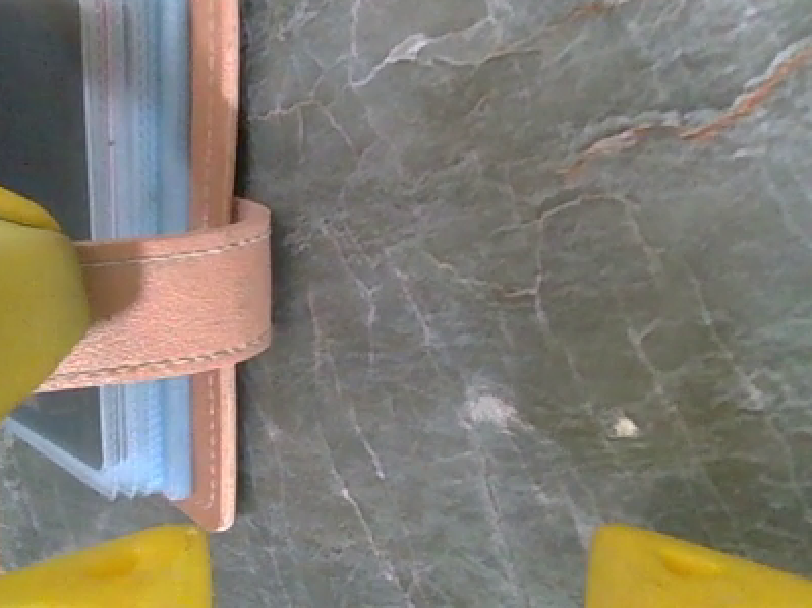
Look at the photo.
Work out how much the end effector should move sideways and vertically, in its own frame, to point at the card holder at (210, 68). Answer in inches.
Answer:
Shift 1.2 in to the left and 1.8 in up.
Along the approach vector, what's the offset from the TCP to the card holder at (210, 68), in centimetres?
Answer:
Roughly 5.7 cm ahead of the tips.
